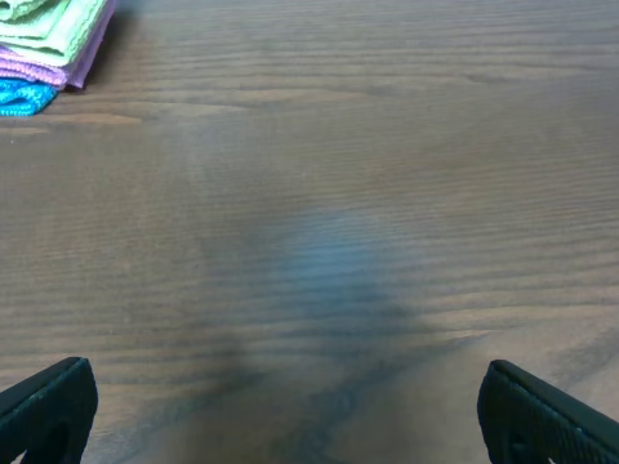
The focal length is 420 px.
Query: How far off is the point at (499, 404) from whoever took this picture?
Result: 89mm.
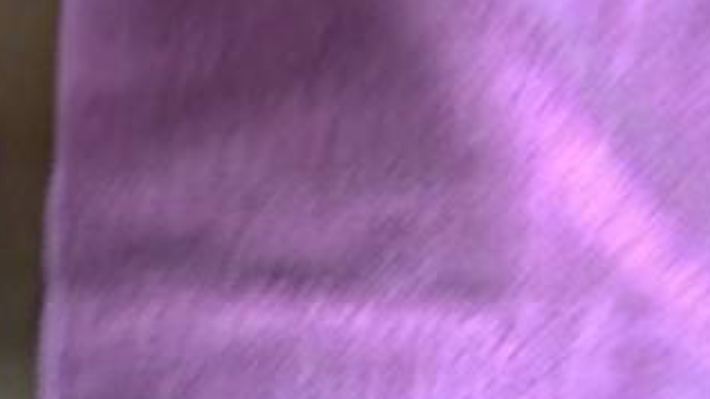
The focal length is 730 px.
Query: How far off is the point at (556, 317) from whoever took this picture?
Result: 229mm.
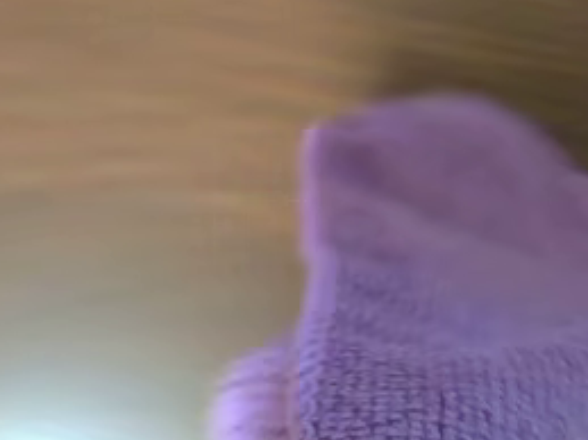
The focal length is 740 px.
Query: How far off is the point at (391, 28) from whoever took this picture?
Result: 294mm.
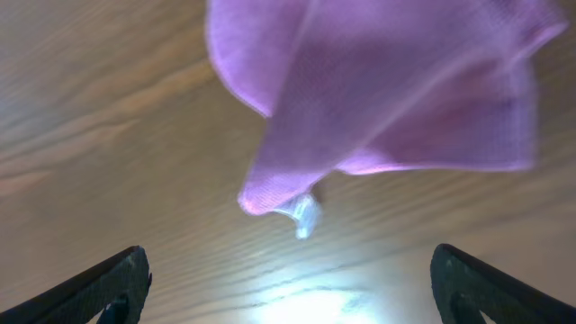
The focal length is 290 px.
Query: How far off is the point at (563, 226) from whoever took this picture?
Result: 162mm.
